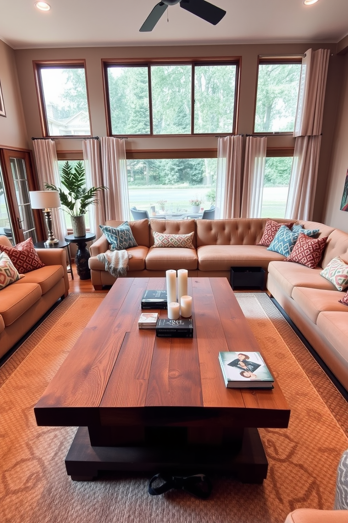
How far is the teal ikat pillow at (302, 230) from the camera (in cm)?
330.3
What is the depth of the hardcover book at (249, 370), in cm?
131.5
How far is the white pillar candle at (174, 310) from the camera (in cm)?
180.1
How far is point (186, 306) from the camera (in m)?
1.822
